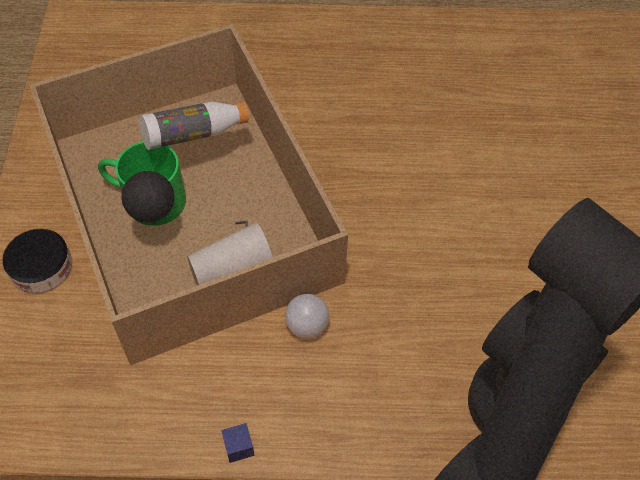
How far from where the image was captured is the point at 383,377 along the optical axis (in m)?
1.081

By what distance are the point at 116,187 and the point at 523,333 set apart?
63.1cm

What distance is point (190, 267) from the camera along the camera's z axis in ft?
3.711

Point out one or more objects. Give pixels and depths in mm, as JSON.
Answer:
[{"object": "cup", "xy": [230, 254], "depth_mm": 1099}, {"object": "block", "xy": [238, 442], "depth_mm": 1002}]

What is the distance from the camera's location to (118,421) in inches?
41.24

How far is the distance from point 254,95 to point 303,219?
0.656 ft

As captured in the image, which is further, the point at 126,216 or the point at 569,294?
the point at 126,216

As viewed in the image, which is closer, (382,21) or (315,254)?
(315,254)

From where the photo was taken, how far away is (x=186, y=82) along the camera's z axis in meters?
1.295

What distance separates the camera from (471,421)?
3.446ft

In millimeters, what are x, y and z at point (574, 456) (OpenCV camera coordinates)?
(305, 260, 1028)

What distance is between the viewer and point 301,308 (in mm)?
1070

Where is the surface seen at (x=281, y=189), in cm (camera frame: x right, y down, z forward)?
(-5.5, -7.3, 123.4)

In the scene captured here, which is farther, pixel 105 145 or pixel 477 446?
pixel 105 145

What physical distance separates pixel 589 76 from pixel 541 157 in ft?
0.626

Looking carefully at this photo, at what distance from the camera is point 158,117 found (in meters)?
1.135

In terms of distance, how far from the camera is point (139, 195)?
1064 millimetres

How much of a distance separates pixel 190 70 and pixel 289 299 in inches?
15.60
